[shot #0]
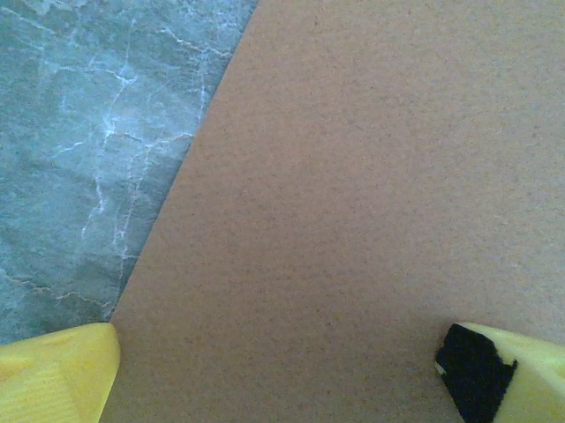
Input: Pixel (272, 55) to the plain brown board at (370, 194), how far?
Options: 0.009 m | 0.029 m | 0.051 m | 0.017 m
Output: 0.051 m
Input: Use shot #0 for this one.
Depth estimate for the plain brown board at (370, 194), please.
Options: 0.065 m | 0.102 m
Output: 0.102 m
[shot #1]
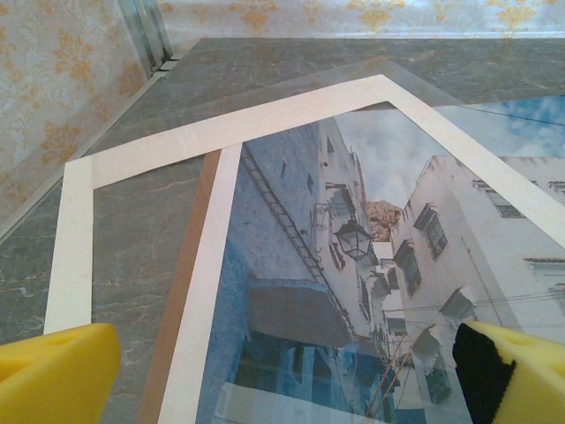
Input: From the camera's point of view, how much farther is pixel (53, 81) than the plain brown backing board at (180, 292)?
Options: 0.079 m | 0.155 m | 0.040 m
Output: 0.155 m
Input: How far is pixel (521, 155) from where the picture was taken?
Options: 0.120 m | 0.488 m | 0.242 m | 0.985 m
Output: 0.242 m
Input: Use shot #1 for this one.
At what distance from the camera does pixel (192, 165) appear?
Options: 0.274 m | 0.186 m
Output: 0.274 m
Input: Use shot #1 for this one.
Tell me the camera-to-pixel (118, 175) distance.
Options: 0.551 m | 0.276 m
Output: 0.276 m
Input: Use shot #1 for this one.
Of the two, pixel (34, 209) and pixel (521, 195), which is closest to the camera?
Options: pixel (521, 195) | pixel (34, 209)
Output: pixel (521, 195)
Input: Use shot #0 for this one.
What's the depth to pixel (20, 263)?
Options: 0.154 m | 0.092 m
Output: 0.092 m
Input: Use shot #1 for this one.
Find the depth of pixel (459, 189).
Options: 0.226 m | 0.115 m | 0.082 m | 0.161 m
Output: 0.226 m
